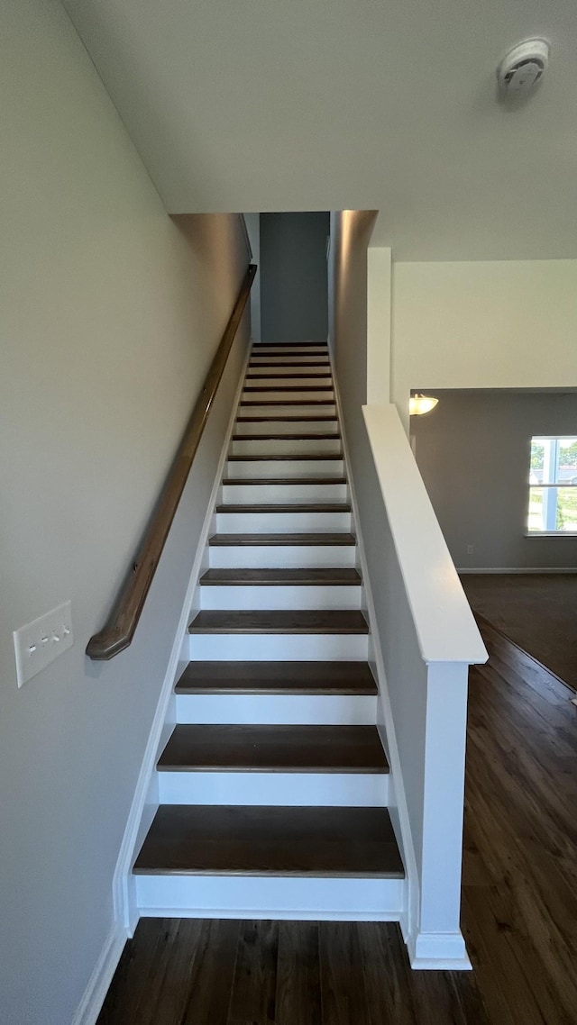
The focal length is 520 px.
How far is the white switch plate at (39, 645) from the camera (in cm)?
106.9
